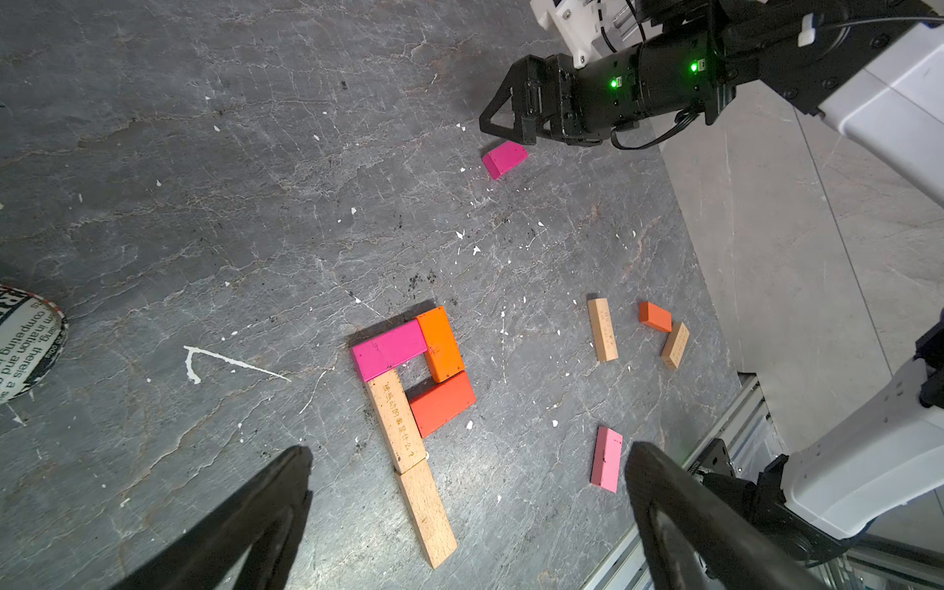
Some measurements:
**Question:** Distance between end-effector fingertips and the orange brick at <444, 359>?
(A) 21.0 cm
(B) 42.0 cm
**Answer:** (A)

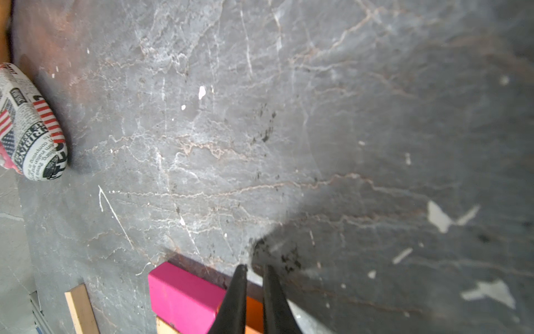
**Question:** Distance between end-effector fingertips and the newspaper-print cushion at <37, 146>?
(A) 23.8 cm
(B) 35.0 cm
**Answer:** (A)

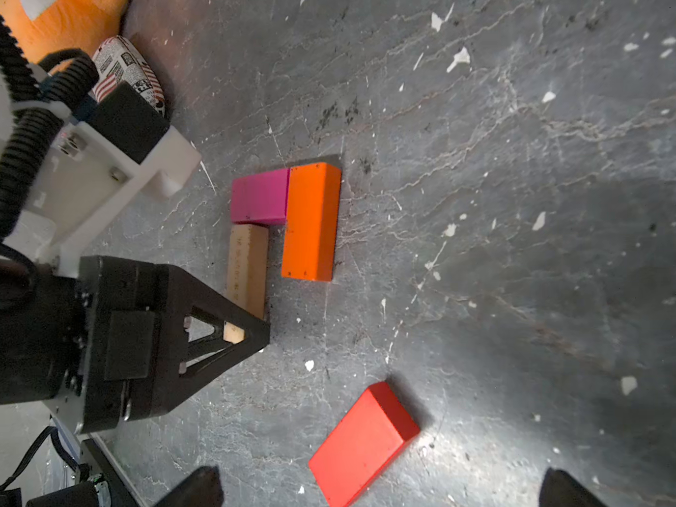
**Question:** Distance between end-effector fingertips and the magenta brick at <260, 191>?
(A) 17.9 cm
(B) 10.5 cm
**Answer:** (A)

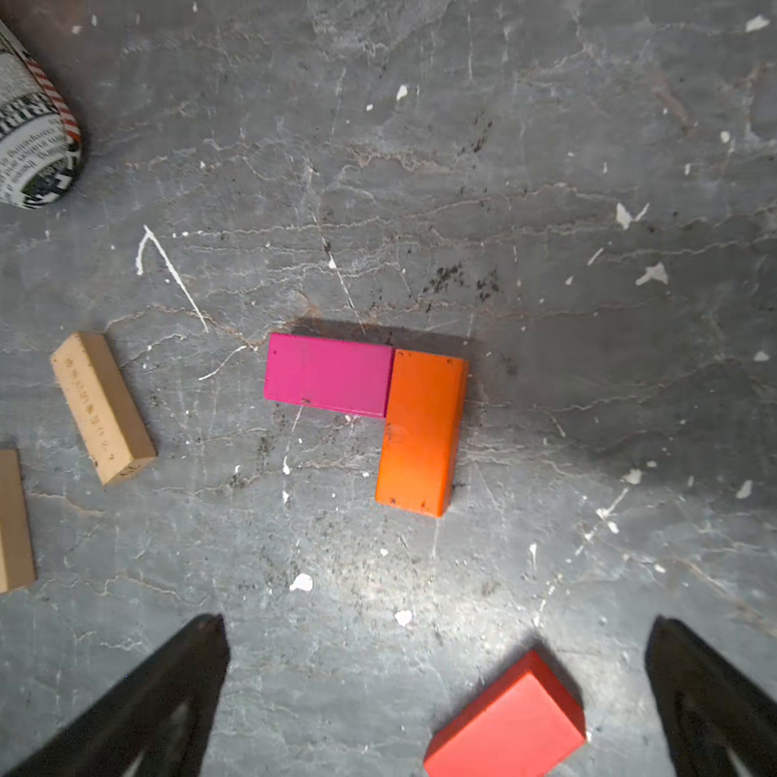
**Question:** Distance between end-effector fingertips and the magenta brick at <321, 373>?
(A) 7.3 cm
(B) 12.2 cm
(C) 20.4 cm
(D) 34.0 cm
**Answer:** (B)

